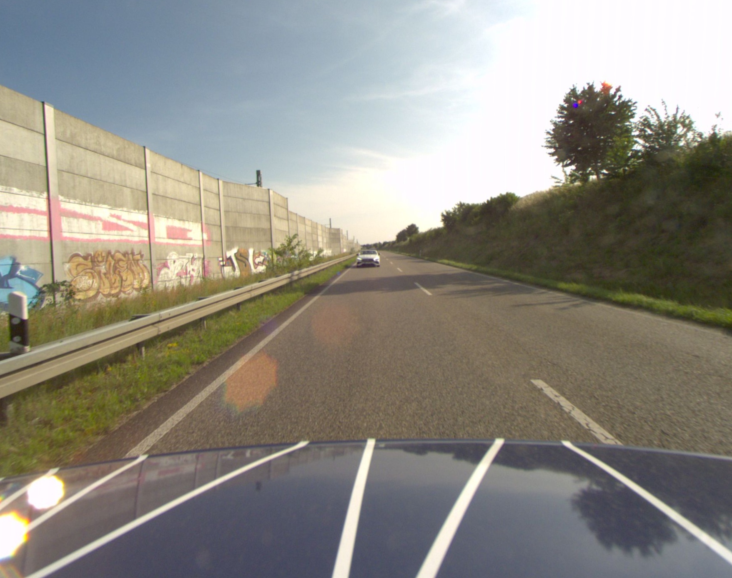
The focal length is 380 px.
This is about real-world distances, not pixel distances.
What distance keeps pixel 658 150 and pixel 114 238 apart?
1011 inches

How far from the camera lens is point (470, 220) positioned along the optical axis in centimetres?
4868

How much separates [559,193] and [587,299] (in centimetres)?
2383

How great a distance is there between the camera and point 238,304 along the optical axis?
337 inches

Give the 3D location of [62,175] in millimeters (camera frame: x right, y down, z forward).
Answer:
(-9907, -3741, 12234)

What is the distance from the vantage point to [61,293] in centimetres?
1231

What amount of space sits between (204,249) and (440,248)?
4072cm

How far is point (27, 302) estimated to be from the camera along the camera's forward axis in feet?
36.7

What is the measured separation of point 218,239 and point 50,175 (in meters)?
12.0

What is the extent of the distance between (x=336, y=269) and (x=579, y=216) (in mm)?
16077

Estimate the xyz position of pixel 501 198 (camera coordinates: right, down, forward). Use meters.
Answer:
(15.34, -10.27, 41.85)

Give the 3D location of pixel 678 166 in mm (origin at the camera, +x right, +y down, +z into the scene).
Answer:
(13467, -5279, 15667)

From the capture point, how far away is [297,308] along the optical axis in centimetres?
1094

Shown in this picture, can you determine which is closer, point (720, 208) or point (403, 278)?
point (720, 208)

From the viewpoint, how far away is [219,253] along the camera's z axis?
23710mm

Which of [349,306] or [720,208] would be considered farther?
[720,208]

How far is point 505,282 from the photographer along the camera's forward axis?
52.2ft

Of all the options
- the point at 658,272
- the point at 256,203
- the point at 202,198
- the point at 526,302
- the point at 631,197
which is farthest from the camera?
the point at 256,203

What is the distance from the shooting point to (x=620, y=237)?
16.6 m

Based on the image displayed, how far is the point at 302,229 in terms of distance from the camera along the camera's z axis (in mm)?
48237

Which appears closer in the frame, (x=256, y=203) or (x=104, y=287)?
(x=104, y=287)

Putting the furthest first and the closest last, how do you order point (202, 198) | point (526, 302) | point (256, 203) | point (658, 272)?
point (256, 203), point (202, 198), point (658, 272), point (526, 302)

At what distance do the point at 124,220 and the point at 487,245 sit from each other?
2806 cm
